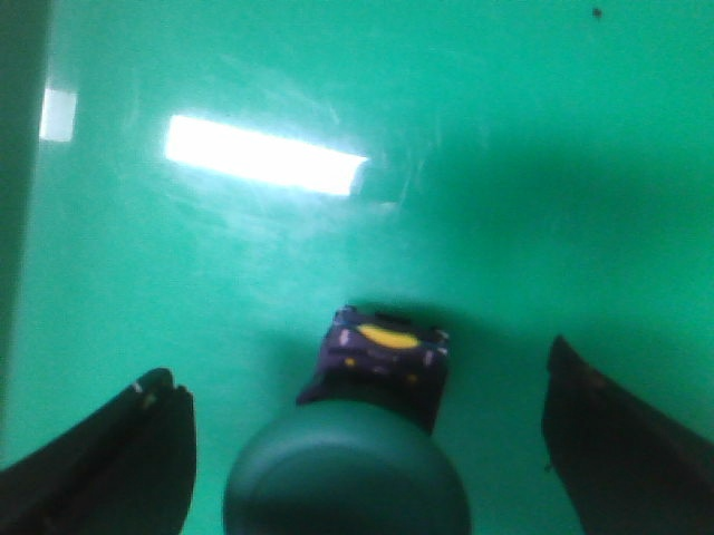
Estimate the real-world distance between the spot at pixel 97,81 and the spot at pixel 497,242.
The straight-line distance between the spot at pixel 97,81 and the spot at pixel 497,242 is 123 mm.
depth of the spot at pixel 497,242
The range from the camera to the spot at pixel 497,242 is 152 mm.
From where this photo was taken, how far away is the spot at pixel 74,418?
In camera coordinates, the spot at pixel 74,418 has a depth of 173 mm.
how far is it the spot at pixel 634,182 to the spot at pixel 542,266
The real-world distance between the spot at pixel 634,182 and the spot at pixel 542,266 is approximately 32 mm.
Tell me how far into the scene the spot at pixel 237,239 sits, measured from the camera.
Measured from the camera, the spot at pixel 237,239 is 161 mm away.
How far off is the spot at pixel 471,430 from whoever took this picture?
From the lens, the spot at pixel 471,430 is about 158 mm away.
how far is the spot at pixel 471,430 from the spot at pixel 74,418 in real life
The Euclidean distance from the spot at pixel 74,418 to the spot at pixel 471,430 measures 122 mm.
What's the camera depth reading for the spot at pixel 634,182?
The spot at pixel 634,182 sits 145 mm from the camera.
